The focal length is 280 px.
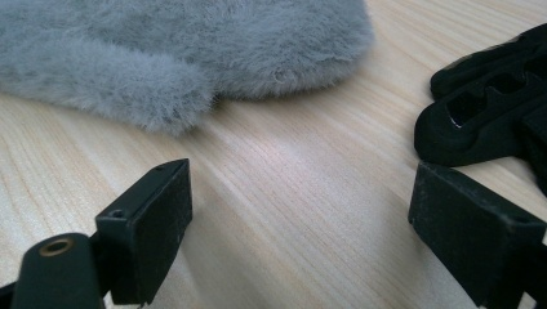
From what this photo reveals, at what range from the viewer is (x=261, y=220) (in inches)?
4.13

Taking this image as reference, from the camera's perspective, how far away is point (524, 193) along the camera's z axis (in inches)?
4.28

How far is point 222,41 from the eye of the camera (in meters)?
0.118

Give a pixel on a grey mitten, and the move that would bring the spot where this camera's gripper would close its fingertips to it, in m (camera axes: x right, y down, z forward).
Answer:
[195,53], offset (-0.042, -0.052, 0.007)

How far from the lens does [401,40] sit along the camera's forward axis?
0.490 ft

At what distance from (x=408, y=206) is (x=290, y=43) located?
0.079 metres

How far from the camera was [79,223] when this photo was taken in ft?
0.342

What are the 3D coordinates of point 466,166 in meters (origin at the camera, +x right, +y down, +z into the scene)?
(0.080, 0.005, 0.114)

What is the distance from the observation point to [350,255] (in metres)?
0.099

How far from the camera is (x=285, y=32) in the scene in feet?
0.369

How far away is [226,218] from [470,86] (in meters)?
0.115

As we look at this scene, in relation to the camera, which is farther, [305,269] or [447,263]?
[305,269]

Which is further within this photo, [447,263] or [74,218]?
[74,218]

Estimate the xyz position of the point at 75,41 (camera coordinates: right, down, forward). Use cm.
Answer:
(-8.7, -5.0, 12.3)

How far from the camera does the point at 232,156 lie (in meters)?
0.117

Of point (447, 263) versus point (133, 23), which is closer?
point (447, 263)

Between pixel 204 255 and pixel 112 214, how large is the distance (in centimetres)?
4.6

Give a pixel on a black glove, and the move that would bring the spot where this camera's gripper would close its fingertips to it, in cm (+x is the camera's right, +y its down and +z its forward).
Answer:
(484,104), offset (8.0, -2.9, 0.4)

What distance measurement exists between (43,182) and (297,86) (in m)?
0.112
